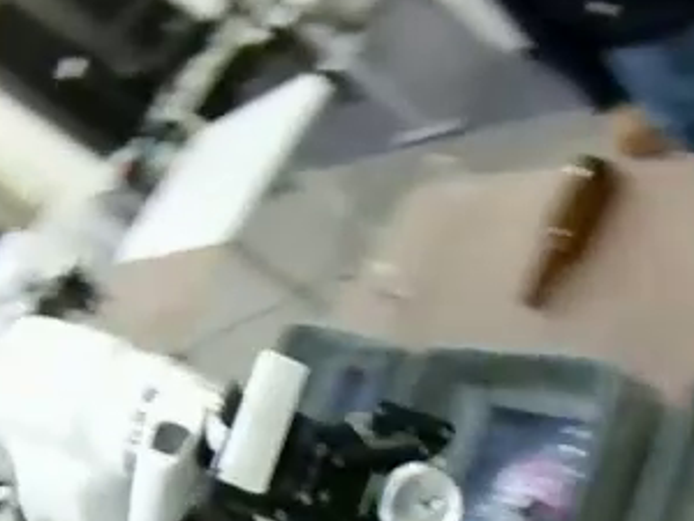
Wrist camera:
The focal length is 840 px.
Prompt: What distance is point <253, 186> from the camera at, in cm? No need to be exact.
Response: 224 centimetres

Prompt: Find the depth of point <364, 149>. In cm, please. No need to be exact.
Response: 406 centimetres

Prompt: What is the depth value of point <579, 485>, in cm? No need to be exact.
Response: 62 centimetres

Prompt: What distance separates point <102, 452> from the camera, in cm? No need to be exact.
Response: 53 centimetres

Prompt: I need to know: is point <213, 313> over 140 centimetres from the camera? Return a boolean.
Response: true

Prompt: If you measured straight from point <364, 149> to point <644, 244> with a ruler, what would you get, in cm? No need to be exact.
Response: 325 centimetres

